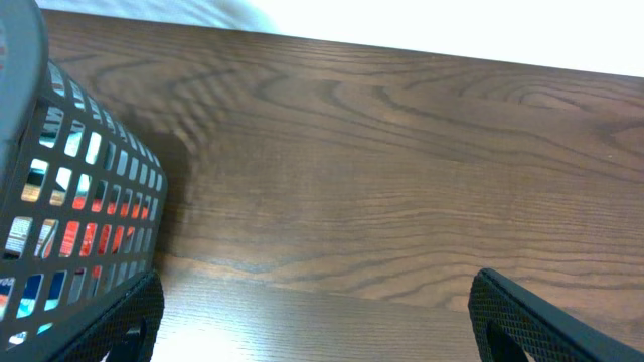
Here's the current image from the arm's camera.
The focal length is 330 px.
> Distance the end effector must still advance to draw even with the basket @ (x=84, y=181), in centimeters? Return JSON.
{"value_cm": 15}
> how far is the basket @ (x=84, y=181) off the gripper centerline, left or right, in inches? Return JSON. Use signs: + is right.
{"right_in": -7}
